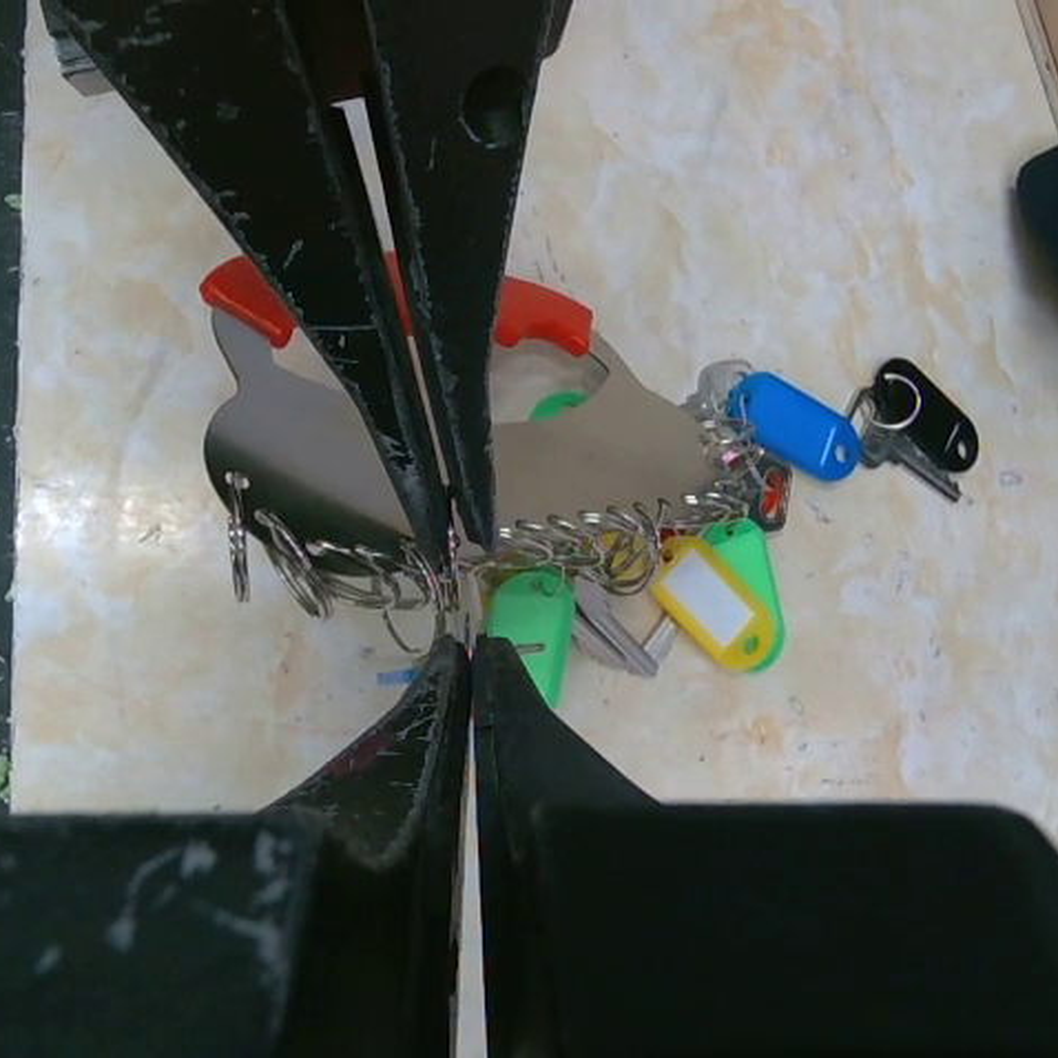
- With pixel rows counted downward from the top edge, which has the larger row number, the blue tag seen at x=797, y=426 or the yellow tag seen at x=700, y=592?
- the yellow tag
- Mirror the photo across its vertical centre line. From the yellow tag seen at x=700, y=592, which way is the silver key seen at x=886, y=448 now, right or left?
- left
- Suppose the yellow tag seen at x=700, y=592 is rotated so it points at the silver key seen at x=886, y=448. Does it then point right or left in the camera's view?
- right
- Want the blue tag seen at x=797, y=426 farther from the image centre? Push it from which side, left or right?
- left
